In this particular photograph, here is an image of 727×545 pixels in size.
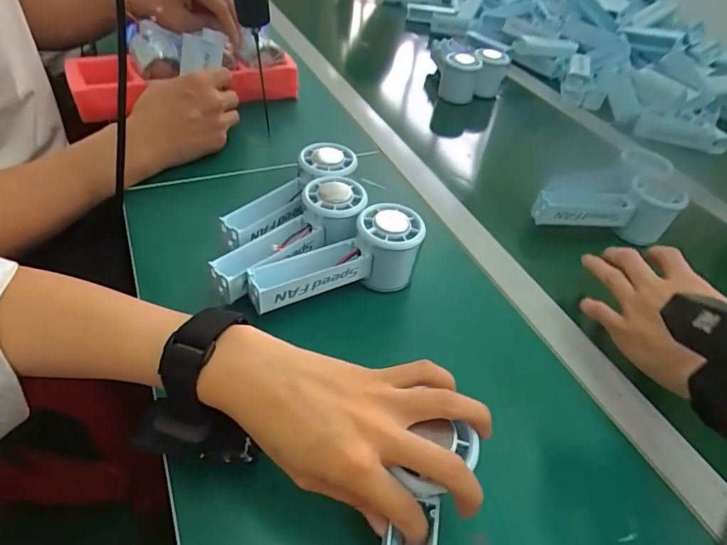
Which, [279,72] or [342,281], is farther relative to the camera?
[279,72]

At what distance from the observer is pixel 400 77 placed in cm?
220.9

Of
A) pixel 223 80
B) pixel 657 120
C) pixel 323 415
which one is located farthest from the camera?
pixel 657 120

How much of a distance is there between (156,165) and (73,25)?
399mm

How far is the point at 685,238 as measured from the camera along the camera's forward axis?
2.065 ft

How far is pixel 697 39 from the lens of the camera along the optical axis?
2.526 feet

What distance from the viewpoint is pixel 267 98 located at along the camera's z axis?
24.93 inches

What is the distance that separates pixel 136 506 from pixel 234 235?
0.758 meters

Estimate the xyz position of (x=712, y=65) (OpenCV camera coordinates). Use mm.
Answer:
(574, -341, 750)

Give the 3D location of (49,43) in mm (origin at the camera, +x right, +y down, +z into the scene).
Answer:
(-518, -378, 752)

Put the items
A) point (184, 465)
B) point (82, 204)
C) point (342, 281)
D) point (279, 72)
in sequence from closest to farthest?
point (184, 465) < point (342, 281) < point (82, 204) < point (279, 72)

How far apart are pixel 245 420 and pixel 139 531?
84.4 centimetres

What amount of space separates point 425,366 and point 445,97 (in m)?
0.572

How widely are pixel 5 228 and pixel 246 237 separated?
21.4 centimetres

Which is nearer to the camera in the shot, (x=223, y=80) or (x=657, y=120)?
(x=223, y=80)

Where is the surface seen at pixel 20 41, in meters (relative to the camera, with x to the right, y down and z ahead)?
(-0.378, -0.255, 0.504)

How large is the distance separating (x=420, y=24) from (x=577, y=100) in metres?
0.432

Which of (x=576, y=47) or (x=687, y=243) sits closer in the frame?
(x=687, y=243)

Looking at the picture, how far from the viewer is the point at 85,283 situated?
0.289 meters

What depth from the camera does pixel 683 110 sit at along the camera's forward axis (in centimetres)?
68.3

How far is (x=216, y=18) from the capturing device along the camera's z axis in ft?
1.886

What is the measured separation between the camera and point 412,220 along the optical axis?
389 millimetres

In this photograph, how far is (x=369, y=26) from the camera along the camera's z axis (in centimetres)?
148.6
